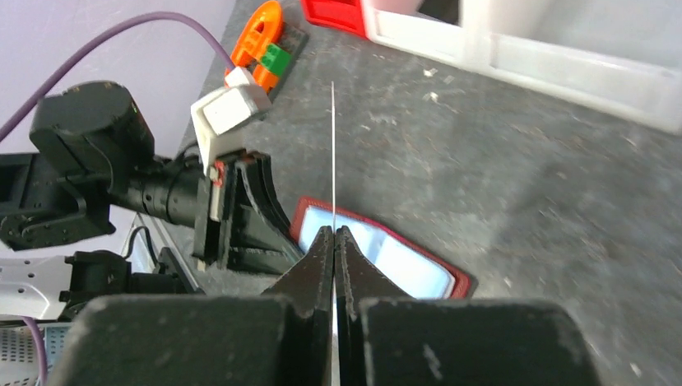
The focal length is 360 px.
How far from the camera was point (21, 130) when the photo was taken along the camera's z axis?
59.8cm

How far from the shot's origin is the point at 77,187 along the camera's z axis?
11.52 inches

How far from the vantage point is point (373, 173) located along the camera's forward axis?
1.083 ft

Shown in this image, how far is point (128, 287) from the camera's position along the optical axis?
48.0cm

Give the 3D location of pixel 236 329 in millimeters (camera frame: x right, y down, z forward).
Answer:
(-9, 12, 32)

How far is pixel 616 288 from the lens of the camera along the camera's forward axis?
19.2 cm

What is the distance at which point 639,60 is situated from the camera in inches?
8.09

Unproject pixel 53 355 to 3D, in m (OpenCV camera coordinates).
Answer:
(-0.562, 0.317, 0.687)

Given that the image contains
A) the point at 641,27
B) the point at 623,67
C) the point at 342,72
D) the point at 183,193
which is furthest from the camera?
the point at 342,72

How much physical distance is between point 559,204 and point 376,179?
5.88 inches

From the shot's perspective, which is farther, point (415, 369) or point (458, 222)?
point (458, 222)

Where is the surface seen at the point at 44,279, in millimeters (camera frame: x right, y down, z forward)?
(-340, 99, 401)

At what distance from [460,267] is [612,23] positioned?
182 mm

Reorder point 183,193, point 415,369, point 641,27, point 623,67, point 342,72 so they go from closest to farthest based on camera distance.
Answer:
point 415,369 < point 623,67 < point 641,27 < point 183,193 < point 342,72

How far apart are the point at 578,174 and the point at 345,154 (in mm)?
204

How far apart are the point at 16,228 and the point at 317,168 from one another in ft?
0.877

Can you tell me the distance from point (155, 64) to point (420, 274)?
664 millimetres

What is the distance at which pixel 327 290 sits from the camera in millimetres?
83

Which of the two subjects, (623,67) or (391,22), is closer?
(623,67)

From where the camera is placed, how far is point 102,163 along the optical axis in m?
0.279

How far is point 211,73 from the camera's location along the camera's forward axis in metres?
0.659

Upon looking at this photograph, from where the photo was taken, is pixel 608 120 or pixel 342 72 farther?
pixel 342 72

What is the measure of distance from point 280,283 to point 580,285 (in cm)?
19.4
